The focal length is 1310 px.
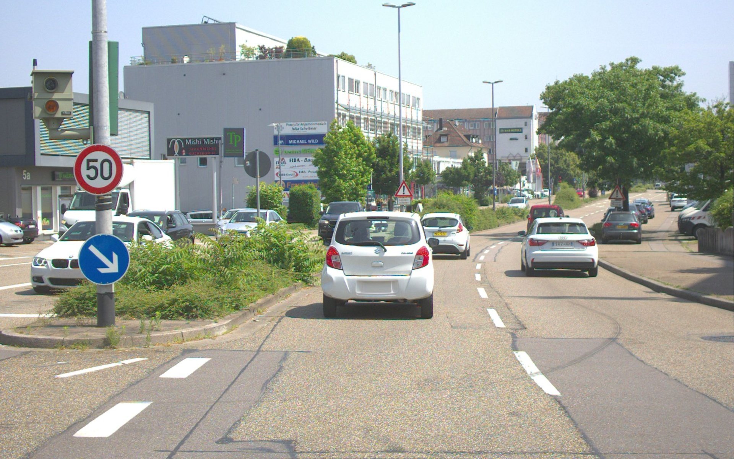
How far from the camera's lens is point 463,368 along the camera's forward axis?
1314cm

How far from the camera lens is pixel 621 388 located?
11.8 meters

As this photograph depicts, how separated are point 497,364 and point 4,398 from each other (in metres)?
5.22

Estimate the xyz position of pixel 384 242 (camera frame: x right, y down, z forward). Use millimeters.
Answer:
(274, 246, 18630)

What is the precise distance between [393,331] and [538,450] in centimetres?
855

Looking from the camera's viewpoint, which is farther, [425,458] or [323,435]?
[323,435]

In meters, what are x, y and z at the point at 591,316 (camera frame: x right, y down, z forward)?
(3.39, 1.37, 19.57)

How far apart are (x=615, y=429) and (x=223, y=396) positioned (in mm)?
3326

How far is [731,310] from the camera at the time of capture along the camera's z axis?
2107 cm

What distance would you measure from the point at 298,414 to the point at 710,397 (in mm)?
3629

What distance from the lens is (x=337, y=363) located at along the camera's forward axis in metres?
13.4

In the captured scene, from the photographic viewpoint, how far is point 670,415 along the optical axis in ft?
33.8

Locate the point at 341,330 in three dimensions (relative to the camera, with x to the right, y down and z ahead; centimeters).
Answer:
(-30, 137, 1704)

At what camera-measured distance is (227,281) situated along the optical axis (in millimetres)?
18328

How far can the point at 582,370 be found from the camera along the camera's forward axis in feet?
43.2

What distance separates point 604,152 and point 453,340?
4745cm

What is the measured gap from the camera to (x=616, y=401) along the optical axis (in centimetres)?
1096

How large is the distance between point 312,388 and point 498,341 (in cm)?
489

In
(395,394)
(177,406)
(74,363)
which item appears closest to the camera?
(177,406)

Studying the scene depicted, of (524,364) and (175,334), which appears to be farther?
(175,334)

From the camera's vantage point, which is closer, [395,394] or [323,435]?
[323,435]

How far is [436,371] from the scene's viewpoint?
1290cm

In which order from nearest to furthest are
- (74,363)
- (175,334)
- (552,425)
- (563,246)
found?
(552,425) < (74,363) < (175,334) < (563,246)
